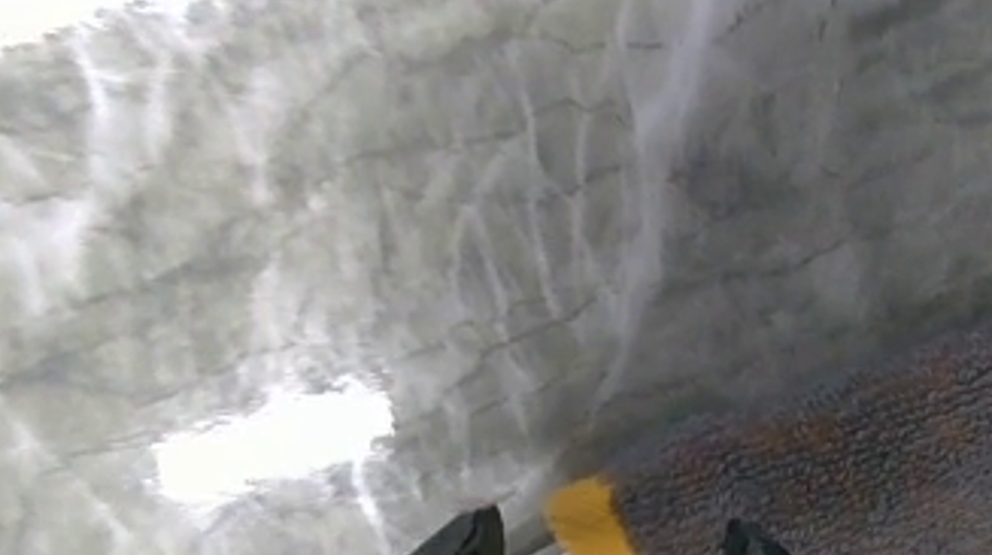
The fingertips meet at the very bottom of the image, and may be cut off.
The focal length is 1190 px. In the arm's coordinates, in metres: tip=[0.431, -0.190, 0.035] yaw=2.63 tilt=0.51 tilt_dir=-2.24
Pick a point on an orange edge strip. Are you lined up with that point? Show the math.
Orange edge strip: pixel (583, 517)
Going straight down, the gripper lands at: (604, 472)
Gap right in the picture: about -0.003 m
Gap up in the picture: about -0.006 m
Picture right, in the arm's axes = (cos(yaw), sin(yaw)) = (cos(2.63), sin(2.63)) = (-0.872, 0.490)
Picture up, in the arm's axes = (-sin(yaw), cos(yaw)) = (-0.490, -0.872)
Move = gap right * picture right + gap up * picture up = -0.003 * (-0.872, 0.490) + (-0.006) * (-0.490, -0.872) = (0.006, 0.004) m
Goal = tip + move = (0.431, -0.190) + (0.006, 0.004) = (0.437, -0.186) m
Distance to move = sqrt(0.006^2 + 0.004^2) = 0.007 m
Lined up (within 0.02 m)? 0.007 < 0.02, so yes
